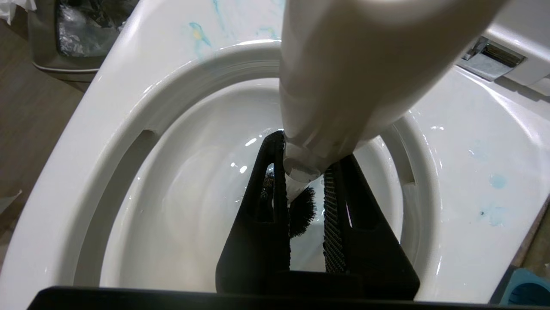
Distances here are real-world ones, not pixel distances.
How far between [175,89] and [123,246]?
17.2cm

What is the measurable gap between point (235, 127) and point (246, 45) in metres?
0.123

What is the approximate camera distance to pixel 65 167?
232mm

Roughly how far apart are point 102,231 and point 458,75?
14.02 inches

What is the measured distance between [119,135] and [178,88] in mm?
66

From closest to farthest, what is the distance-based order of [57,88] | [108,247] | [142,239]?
[108,247] < [142,239] < [57,88]

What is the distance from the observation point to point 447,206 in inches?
8.98

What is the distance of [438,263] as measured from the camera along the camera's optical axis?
22.3cm

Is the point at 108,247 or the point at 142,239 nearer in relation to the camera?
the point at 108,247

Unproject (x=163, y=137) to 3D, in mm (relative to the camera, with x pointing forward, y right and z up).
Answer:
(299, -123, 21)

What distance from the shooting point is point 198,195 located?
361 millimetres

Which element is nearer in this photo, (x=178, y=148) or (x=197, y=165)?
(x=178, y=148)

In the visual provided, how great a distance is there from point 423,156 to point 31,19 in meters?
0.523

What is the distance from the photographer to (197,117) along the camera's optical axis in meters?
0.314

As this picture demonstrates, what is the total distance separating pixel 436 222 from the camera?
9.01 inches

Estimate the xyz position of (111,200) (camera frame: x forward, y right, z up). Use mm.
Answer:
(264, -159, -41)

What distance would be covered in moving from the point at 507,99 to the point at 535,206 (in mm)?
92

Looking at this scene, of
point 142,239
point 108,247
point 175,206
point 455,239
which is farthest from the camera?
point 175,206

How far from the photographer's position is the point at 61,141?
23.5 centimetres

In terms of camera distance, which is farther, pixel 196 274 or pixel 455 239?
pixel 196 274

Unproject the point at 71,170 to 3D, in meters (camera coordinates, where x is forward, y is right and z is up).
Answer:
(0.232, -0.174, -0.011)

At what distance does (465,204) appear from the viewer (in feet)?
0.749

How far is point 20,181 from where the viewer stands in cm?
60.5
